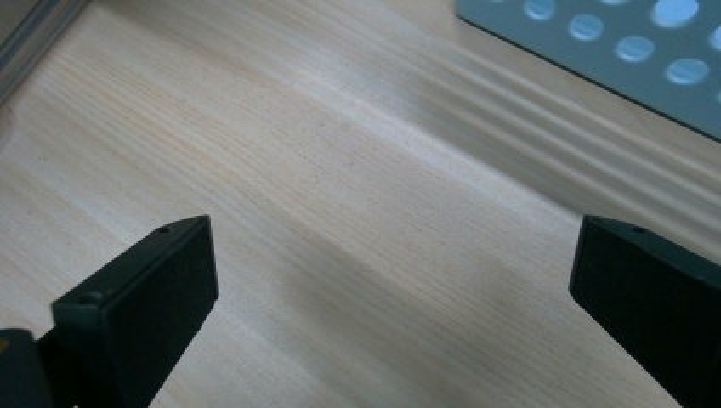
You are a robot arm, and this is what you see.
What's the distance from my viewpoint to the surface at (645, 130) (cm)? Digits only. 12.5
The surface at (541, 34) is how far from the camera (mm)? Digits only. 122
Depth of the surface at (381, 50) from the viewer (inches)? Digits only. 5.5
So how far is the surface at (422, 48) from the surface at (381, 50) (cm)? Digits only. 1.5
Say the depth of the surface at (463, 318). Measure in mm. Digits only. 116
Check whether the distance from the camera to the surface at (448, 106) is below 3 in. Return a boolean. False
